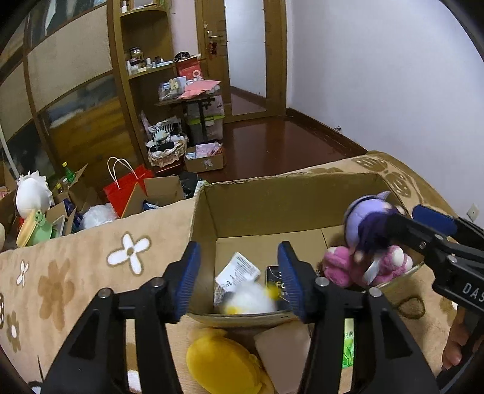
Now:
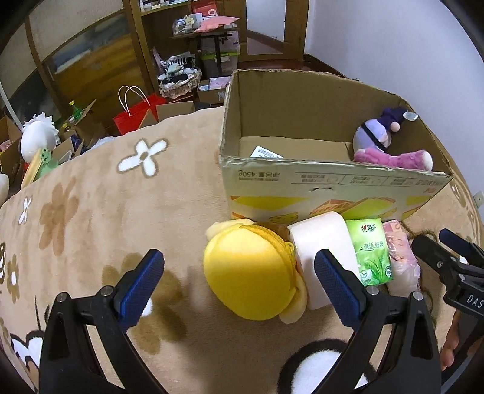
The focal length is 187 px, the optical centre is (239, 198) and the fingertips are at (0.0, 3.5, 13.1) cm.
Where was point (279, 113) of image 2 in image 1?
[250, 218]
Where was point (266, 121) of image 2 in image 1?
[239, 225]
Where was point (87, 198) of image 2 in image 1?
[82, 285]
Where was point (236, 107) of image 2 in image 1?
[207, 215]
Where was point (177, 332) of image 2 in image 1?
out of view
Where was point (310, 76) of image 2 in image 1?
[276, 180]
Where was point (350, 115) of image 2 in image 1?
[324, 204]
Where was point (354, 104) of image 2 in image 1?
[326, 195]
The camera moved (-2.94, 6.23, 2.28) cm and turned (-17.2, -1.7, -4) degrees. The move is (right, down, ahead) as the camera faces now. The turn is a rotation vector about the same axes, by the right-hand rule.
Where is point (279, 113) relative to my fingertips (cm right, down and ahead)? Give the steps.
In image 1: (250, 218)
Lens distortion: too large to triangulate
Depth ≈ 22.3 cm
Right of the camera ≈ 5.2 cm
Down from the camera ≈ -11.0 cm
From the fingertips = (right, down, depth) - fingertips = (5.2, -11.0, 22.3) - (0.0, 3.5, 13.1) = (5.2, -14.5, 9.2) cm
Is that point where the fingertips would close? no
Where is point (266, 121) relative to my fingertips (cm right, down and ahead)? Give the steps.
In image 1: (239, 225)
Lens distortion: too large to triangulate
Depth ≈ 23.4 cm
Right of the camera ≈ 3.6 cm
Down from the camera ≈ -10.3 cm
From the fingertips = (right, down, depth) - fingertips = (3.6, -10.3, 23.4) - (0.0, 3.5, 13.1) = (3.6, -13.8, 10.3) cm
Is that point where the fingertips would close? no
